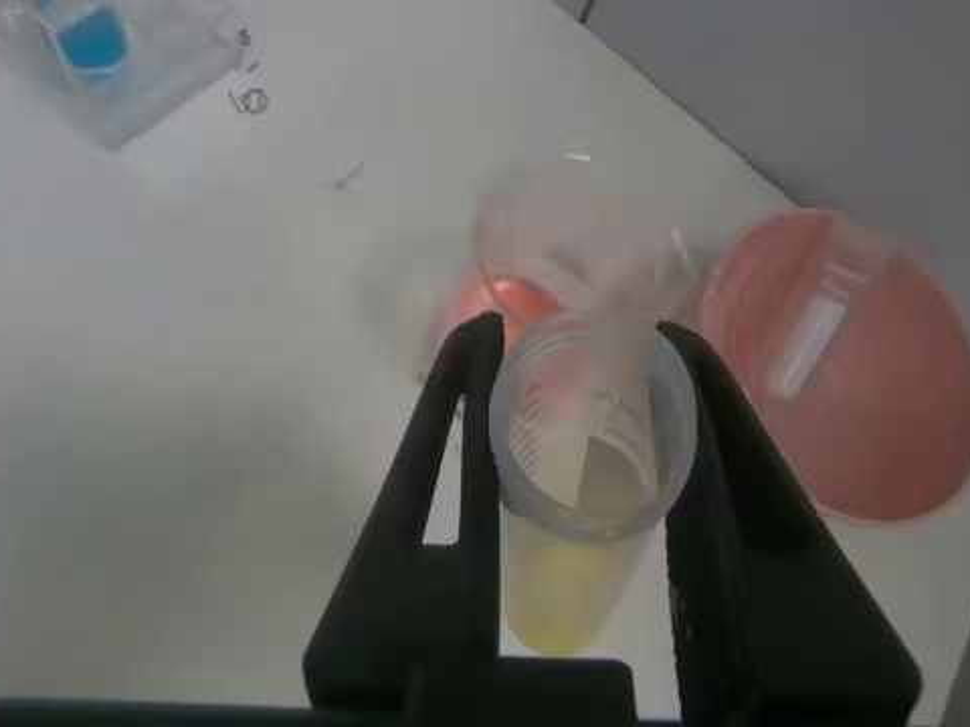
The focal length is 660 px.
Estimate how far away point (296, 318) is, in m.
0.304
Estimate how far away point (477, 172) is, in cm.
35.6
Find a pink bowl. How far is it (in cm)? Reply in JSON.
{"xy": [878, 431], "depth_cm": 33.6}
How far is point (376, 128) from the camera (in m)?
0.348
